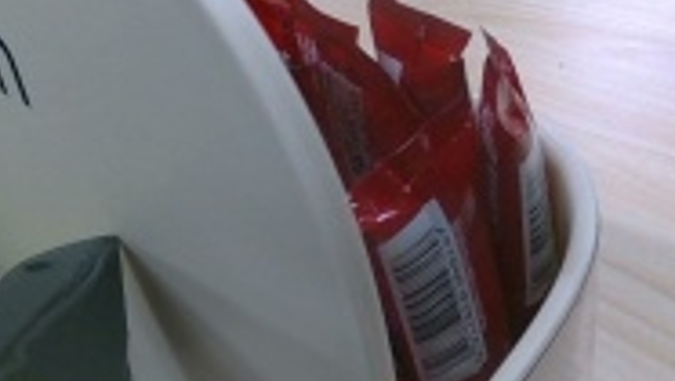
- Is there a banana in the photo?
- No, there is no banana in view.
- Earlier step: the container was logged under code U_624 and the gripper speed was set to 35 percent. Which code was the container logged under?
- U_624
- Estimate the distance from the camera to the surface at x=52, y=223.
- About 4.2 inches from the camera.
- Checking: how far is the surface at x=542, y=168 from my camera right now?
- The depth is 4.7 inches.
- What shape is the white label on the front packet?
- Roughly rectangular
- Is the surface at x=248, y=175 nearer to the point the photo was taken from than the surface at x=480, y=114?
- Yep.
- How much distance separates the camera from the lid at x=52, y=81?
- Roughly 3.7 inches.
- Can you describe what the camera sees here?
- A pale container holding several shiny red packets stands on a light surface with a wood-like grain. A large pale rounded panel covers the left part of the view, with some dark marks near its left edge. A dark grey-green shape pokes in at the lower left.
